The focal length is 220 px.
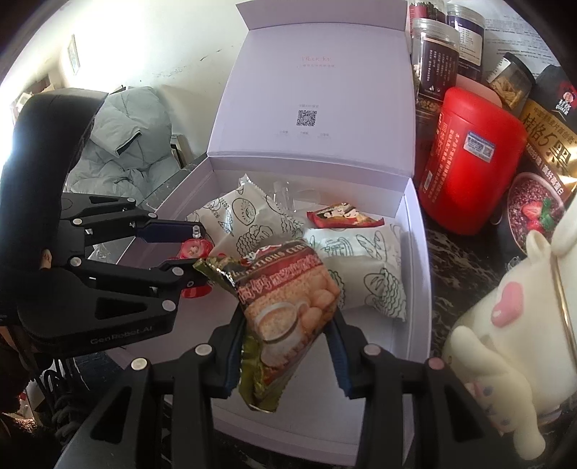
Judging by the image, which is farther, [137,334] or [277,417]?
[277,417]

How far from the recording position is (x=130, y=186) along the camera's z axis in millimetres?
580

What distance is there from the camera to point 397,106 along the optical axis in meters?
0.170

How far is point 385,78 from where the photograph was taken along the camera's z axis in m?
0.168

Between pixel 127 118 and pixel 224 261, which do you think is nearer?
pixel 224 261

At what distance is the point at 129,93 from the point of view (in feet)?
1.670

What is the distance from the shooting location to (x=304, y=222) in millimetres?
226

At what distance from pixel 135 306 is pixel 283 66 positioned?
27.8cm

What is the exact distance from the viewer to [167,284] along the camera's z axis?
0.349 feet

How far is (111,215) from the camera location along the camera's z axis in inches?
4.67

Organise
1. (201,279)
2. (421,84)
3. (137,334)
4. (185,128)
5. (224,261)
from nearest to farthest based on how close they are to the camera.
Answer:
1. (137,334)
2. (224,261)
3. (201,279)
4. (421,84)
5. (185,128)

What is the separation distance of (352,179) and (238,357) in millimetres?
186

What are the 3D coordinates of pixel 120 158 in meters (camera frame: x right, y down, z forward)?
(-0.556, -0.303, 0.539)

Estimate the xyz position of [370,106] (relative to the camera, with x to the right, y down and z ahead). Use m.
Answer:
(0.084, -0.144, 0.177)

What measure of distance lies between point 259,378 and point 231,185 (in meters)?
0.225

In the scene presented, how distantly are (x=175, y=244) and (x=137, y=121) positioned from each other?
26.32 inches

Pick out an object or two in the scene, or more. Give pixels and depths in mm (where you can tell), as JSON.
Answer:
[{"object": "red propeller toy", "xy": [193, 249], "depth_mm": 146}, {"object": "open white gift box", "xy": [415, 253], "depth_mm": 144}, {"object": "handle", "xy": [518, 377]}, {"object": "small red snack packet", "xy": [343, 217], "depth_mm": 184}, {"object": "pale green jacket", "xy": [119, 144], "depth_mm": 481}, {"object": "red canister", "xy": [469, 162]}]

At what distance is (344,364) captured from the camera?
7.3 cm
